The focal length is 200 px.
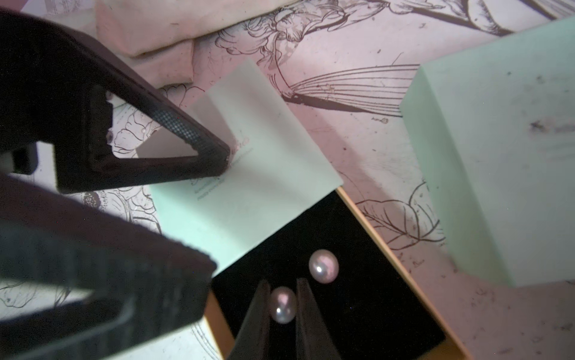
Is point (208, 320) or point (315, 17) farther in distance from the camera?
point (315, 17)

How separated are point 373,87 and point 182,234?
14.5cm

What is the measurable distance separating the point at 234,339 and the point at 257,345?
0.166 ft

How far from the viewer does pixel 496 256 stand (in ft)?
0.242

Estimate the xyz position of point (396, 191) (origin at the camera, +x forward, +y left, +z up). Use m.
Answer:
(0.118, -0.067, -0.008)

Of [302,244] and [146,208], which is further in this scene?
[146,208]

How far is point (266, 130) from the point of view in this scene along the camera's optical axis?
10.8cm

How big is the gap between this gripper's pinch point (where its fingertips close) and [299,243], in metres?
0.022

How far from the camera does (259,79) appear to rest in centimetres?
11.6

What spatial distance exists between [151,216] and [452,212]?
0.635ft

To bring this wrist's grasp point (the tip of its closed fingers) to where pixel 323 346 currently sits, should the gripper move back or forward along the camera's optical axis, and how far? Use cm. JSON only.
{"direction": "back", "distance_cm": 3.5}

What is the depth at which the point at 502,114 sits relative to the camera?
8.3 centimetres

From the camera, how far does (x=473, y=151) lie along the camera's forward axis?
82 millimetres

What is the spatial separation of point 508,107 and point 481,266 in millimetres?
62

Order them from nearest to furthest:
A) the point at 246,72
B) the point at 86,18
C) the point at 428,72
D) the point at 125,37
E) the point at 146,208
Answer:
1. the point at 428,72
2. the point at 246,72
3. the point at 146,208
4. the point at 125,37
5. the point at 86,18

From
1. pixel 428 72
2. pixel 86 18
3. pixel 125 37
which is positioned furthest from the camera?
pixel 86 18

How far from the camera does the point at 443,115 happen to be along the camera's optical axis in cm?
8.8

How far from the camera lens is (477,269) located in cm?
8.7

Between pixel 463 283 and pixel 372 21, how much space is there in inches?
6.44

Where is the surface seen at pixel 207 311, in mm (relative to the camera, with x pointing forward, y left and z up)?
(97, 36, -60)

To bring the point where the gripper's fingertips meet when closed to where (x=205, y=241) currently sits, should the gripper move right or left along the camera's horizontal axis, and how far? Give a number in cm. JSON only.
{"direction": "left", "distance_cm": 4.0}

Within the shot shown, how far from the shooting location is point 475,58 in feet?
0.297

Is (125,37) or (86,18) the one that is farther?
(86,18)

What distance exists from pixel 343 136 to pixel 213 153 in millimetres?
82

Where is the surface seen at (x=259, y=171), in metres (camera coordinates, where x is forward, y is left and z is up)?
(0.104, 0.012, 0.002)

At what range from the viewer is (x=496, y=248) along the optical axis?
7.3cm

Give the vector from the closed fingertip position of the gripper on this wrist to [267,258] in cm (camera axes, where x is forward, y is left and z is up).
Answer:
(1.1, 0.8, 1.1)
